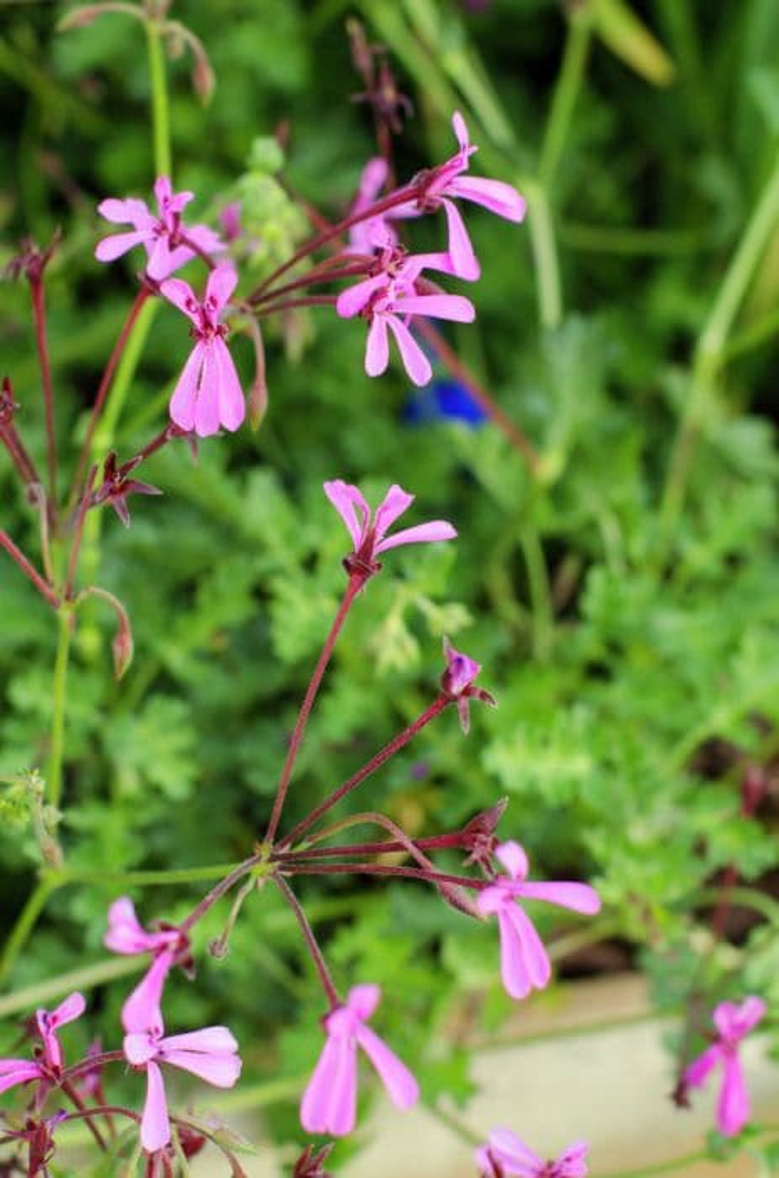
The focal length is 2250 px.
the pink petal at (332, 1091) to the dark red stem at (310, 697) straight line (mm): 48
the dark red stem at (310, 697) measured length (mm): 35
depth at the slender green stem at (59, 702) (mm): 308
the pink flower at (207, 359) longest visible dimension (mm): 20
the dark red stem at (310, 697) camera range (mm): 276
